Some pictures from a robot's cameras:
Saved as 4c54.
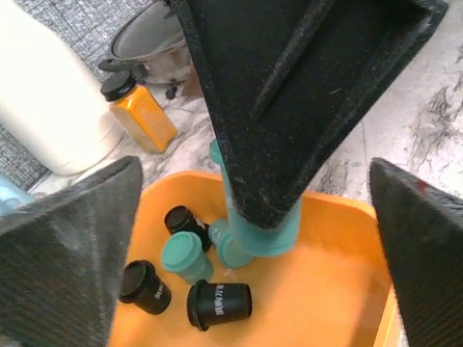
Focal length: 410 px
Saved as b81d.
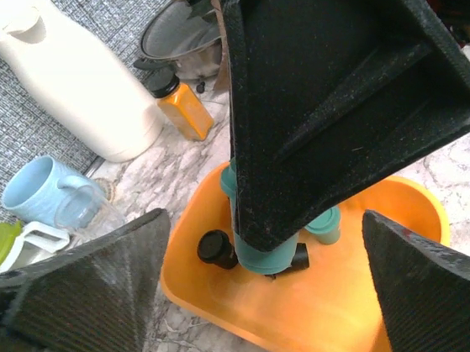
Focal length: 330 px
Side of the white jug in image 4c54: left.
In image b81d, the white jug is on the left.
